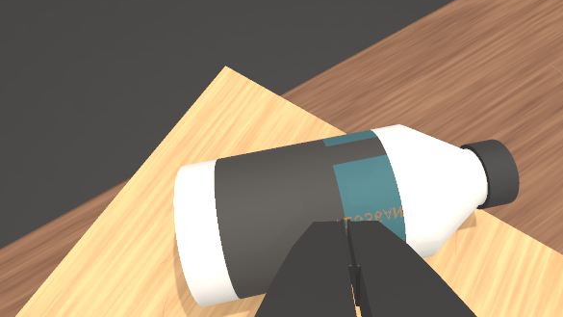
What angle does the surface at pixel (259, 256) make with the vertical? 52°.
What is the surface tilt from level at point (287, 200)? 2°.
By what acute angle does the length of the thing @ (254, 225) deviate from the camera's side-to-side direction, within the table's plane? 10°.
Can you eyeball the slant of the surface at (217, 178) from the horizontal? 27°.
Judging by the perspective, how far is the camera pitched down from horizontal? 69°.
